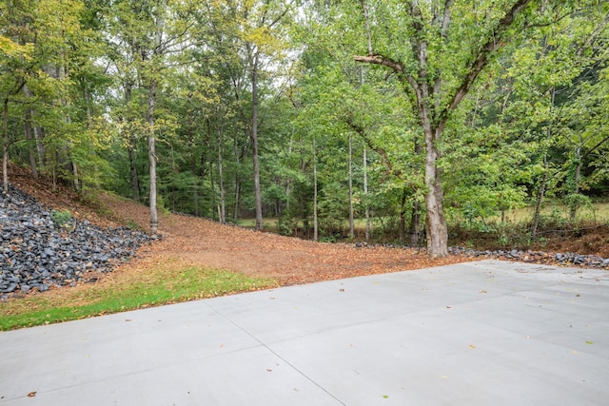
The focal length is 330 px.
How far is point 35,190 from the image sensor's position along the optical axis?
10852 mm

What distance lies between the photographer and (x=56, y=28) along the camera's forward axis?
9.01 metres

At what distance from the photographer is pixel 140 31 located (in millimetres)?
11336

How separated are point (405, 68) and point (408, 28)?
927 millimetres

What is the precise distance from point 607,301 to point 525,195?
6.29m

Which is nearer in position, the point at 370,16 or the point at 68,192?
the point at 370,16

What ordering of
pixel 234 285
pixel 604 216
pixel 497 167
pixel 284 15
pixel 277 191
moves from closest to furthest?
pixel 234 285 < pixel 497 167 < pixel 604 216 < pixel 284 15 < pixel 277 191

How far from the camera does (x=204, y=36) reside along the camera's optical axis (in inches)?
509

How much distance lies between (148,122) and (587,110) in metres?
14.0

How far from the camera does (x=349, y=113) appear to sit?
9.84m

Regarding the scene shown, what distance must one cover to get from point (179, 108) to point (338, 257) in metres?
14.1

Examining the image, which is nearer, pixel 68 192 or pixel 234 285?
pixel 234 285

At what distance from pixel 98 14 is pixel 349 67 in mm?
11315

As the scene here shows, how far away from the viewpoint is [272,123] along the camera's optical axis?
19.7m

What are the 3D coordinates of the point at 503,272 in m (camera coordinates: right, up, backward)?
(3.95, -1.38, -6.56)

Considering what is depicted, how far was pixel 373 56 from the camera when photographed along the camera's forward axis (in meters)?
8.20

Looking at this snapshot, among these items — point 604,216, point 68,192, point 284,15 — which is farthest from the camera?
point 284,15

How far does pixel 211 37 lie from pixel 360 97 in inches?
265

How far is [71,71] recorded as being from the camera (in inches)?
417

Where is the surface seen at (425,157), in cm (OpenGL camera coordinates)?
(321, 121, -877)

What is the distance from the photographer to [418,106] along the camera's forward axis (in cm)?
881

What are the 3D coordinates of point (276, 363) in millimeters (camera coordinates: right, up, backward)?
(-254, -1455, -2996)

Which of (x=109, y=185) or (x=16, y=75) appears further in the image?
(x=109, y=185)
